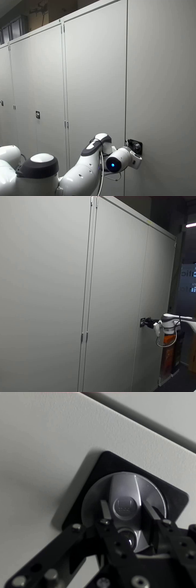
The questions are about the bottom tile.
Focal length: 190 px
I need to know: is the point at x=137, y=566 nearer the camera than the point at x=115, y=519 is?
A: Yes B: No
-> A: Yes
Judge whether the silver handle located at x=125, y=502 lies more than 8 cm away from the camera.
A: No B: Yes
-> B: Yes
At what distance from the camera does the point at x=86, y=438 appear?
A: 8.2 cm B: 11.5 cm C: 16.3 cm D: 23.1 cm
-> C: 16.3 cm
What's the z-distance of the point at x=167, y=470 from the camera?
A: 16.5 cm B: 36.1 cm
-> A: 16.5 cm
